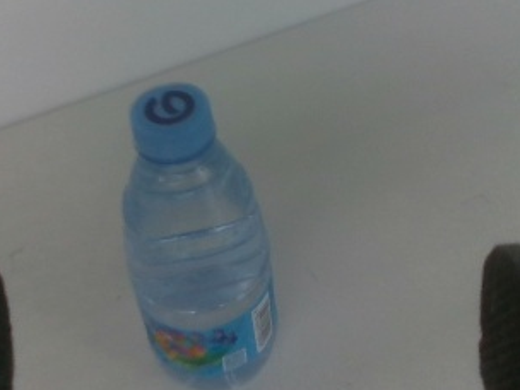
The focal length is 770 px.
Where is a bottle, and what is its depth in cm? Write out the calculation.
Pixel: (195, 230)
Endpoints: (125, 245), (264, 228)
Span in the image = √((264 - 125)² + (245 - 228)²) = 140 px
Real span ≈ 6.2 cm
Distance = focal length × real span / span in the image = 770 × 6.2 / 140 = 34.1 cm
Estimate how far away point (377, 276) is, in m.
0.430
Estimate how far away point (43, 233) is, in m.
0.482
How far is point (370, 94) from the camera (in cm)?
55.7
